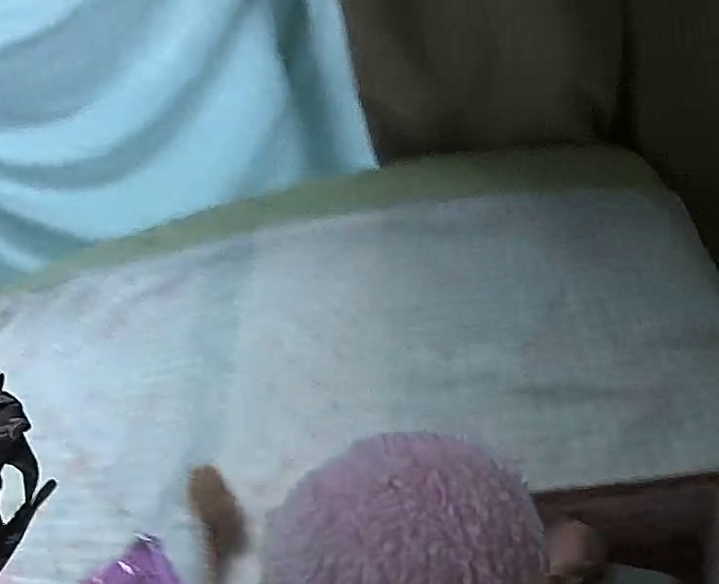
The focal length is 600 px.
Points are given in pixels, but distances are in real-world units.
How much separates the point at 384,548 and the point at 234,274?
0.698 meters

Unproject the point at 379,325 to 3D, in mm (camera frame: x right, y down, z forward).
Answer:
(21, 35, 622)

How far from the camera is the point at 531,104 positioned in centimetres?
77.5

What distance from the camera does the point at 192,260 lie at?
805mm

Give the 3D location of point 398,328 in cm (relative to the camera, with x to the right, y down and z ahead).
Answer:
(4.0, 3.7, 61.3)

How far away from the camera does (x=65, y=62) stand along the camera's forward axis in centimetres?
93.3

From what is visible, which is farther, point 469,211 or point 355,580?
point 469,211

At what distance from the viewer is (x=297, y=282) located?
27.89 inches

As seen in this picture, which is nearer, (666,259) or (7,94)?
(666,259)

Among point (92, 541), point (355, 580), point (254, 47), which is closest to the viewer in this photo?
point (355, 580)

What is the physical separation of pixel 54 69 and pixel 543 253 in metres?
0.895

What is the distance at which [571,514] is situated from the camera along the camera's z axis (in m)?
0.346

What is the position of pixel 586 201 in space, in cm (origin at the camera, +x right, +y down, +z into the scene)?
(27.4, -12.1, 69.9)

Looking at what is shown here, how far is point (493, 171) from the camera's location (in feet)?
2.602

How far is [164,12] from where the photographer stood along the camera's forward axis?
89.2 cm

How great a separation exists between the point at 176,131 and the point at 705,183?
0.880 meters

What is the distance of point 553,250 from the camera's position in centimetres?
64.4

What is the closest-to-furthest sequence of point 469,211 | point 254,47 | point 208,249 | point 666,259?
point 666,259 → point 469,211 → point 208,249 → point 254,47

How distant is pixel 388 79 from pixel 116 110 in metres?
0.521

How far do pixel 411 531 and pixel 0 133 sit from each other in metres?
1.229

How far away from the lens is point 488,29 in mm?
707

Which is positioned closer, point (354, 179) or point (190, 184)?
point (354, 179)

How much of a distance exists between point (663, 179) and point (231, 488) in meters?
0.713
